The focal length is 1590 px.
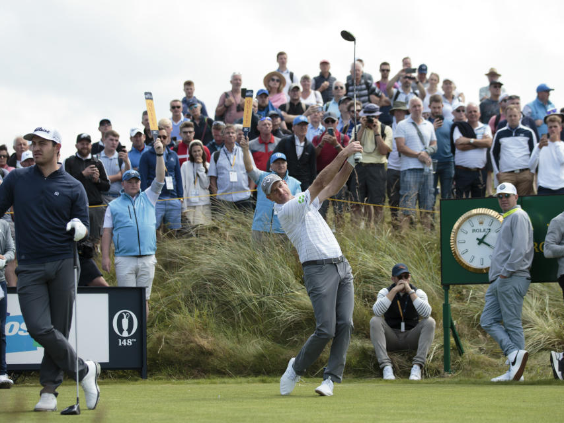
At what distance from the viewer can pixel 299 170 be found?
2853cm

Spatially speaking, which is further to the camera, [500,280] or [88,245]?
[500,280]

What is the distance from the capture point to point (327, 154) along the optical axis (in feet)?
96.8

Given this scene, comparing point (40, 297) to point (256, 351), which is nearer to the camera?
point (40, 297)

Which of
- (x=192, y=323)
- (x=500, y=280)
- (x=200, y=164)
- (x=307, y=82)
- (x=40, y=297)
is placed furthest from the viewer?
(x=307, y=82)

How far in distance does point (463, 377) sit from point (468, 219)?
2.45m

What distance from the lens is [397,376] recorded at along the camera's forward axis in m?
22.6

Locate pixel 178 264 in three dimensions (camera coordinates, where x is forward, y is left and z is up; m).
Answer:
(28.09, 1.82, -0.94)

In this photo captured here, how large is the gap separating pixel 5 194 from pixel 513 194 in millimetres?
9472

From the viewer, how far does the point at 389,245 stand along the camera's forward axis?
28018mm

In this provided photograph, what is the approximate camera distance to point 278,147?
28891 mm

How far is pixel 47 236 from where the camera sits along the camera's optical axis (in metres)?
13.1

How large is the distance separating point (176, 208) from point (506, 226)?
9.18m

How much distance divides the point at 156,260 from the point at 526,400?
39.6 ft

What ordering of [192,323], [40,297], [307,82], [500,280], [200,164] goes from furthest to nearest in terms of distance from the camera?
[307,82]
[200,164]
[192,323]
[500,280]
[40,297]

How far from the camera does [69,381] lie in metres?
21.1

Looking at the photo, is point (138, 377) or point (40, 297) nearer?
point (40, 297)

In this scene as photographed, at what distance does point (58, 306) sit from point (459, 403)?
3.78 metres

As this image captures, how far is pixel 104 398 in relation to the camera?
16529 mm

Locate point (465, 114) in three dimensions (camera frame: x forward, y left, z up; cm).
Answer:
(3276, -377, 200)

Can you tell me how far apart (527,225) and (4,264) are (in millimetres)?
7874

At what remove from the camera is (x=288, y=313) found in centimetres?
2470

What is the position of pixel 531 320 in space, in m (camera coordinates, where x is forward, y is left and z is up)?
(24.85, -3.91, -1.70)
